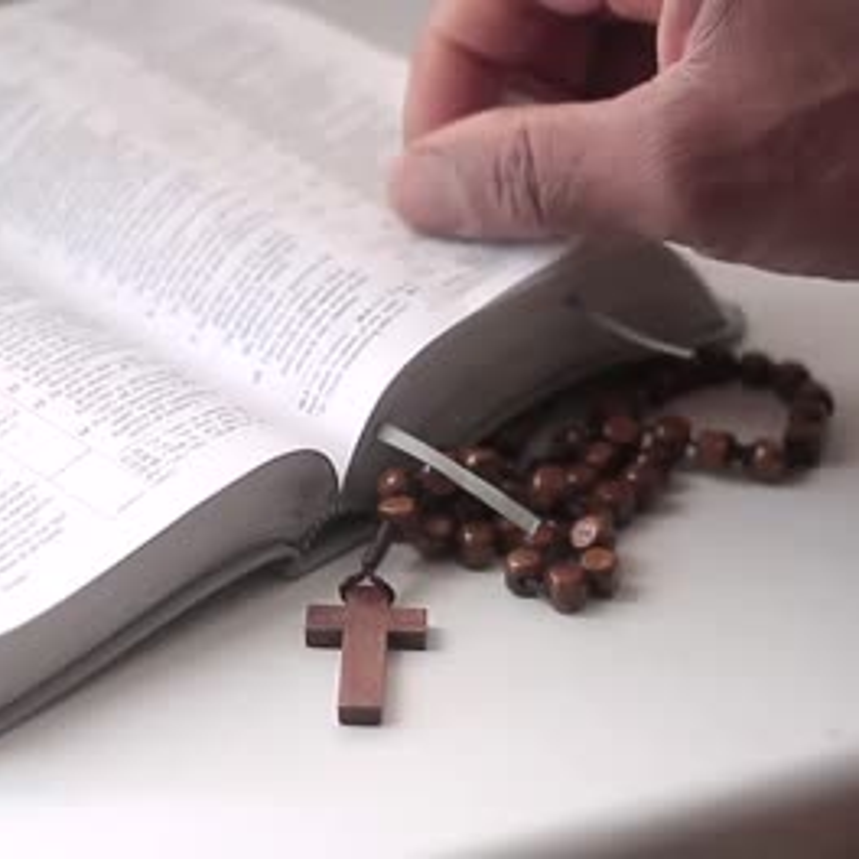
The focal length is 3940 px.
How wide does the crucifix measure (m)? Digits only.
0.023
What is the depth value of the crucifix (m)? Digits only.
0.752
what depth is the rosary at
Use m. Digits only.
0.785
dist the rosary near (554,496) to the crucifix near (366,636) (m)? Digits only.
0.058
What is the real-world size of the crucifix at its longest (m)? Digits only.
0.038
